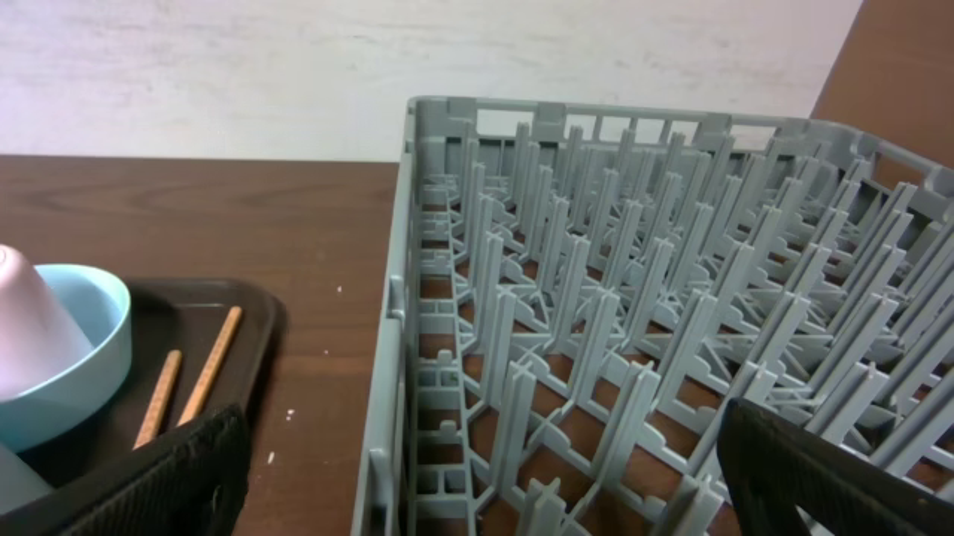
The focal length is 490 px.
<question>From the wrist camera, does the bowl at pixel <57, 402> show up left or right of the gripper? Reply in plain English.</question>
<answer>Left!</answer>
<question>To get my fingers lined up with the cup at pixel <45, 343>, which way and how far do I move sideways? Reply in plain English.</question>
<answer>About 209 mm to the left, I think.</answer>
<question>how much further forward from fingertips to the bowl at pixel <57, 402>
Reply in plain English.</question>
<answer>Around 114 mm to go.</answer>
<question>camera to the cup at pixel <45, 343> distance pls
Reply in plain English.</question>
<answer>The cup at pixel <45, 343> sits about 234 mm away.</answer>
